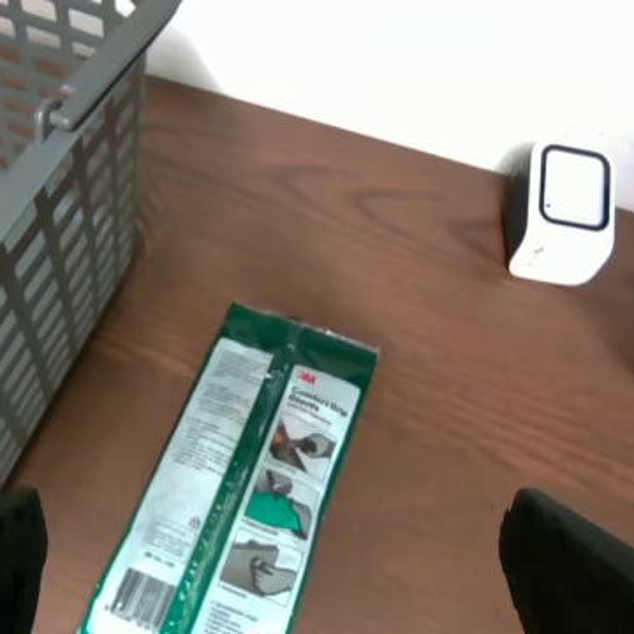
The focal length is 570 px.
> Hey, is the package at pixel (213, 557) within 60 cm of your fingertips right now?
[a] Yes
[b] No
[a] Yes
